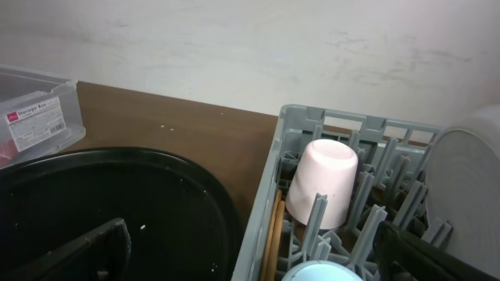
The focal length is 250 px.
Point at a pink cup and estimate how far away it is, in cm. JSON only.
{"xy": [325, 174], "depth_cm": 26.6}
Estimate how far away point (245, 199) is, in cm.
36.4
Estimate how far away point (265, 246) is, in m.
0.26
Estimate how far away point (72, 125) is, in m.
0.45
